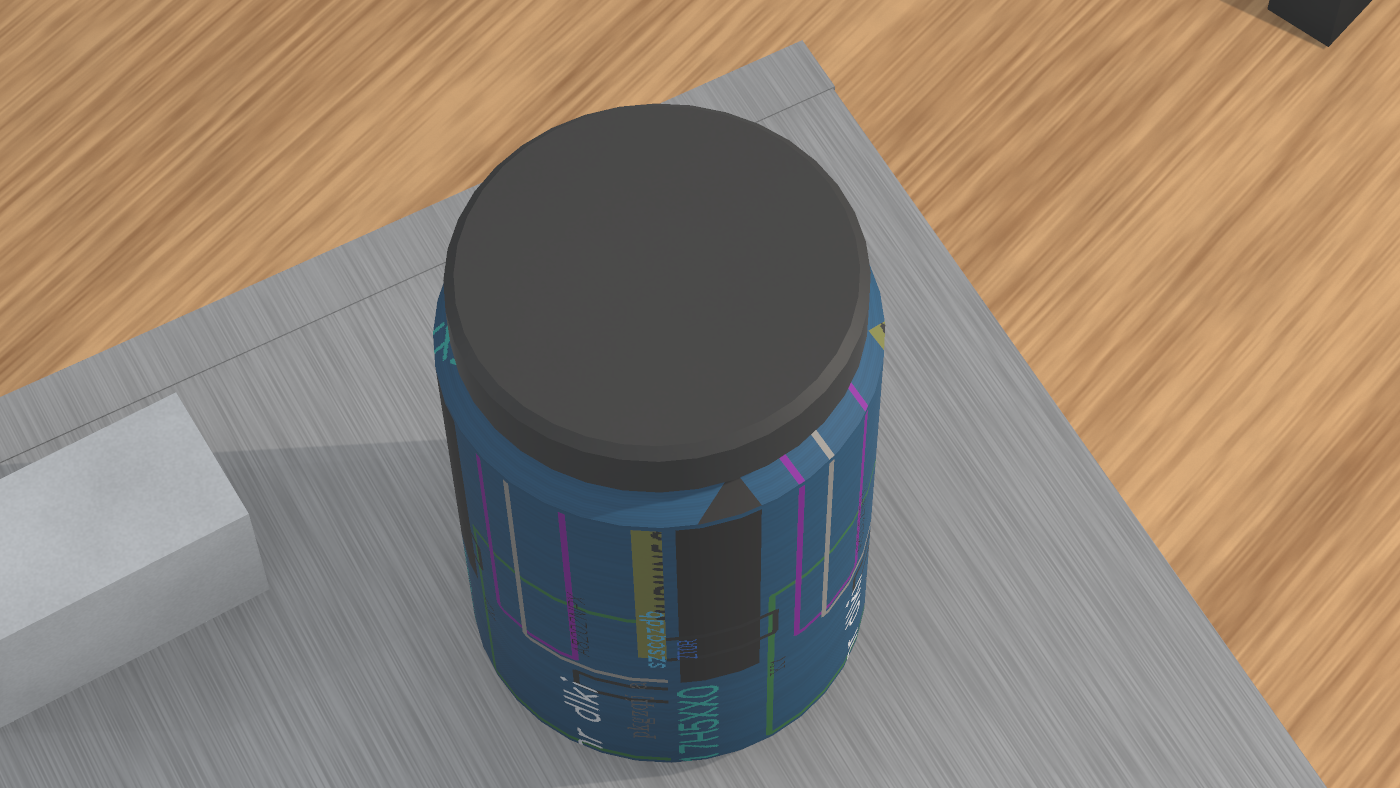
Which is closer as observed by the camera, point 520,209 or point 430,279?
point 520,209

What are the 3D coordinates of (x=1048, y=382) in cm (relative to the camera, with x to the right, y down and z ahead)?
(21.1, -0.7, 188.2)

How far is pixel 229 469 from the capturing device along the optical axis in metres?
0.690

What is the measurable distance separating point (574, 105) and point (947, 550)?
133.9 cm

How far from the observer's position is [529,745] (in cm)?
65.5

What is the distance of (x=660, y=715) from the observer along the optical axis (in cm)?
62.7

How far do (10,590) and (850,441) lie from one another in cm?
18.4

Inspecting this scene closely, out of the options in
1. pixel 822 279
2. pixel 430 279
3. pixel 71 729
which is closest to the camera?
pixel 822 279

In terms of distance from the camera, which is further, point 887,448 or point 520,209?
point 887,448

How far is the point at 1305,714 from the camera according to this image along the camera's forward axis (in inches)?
69.54

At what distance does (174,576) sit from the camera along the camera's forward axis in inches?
25.55

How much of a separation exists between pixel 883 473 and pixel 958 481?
1.7 centimetres

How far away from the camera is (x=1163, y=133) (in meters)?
1.976

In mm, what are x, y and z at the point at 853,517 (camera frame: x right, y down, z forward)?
(30, 24, 601)

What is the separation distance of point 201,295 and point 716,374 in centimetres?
140.4

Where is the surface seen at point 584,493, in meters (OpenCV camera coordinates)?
(-0.021, 0.018, 0.559)

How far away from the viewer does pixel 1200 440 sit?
186.0cm

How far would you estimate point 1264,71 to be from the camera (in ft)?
6.563

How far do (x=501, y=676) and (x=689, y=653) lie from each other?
0.214ft

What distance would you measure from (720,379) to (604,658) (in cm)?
8.2

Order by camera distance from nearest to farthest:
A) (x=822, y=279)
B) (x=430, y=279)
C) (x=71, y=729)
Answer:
(x=822, y=279) → (x=71, y=729) → (x=430, y=279)

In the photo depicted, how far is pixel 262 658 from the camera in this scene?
2.185 ft
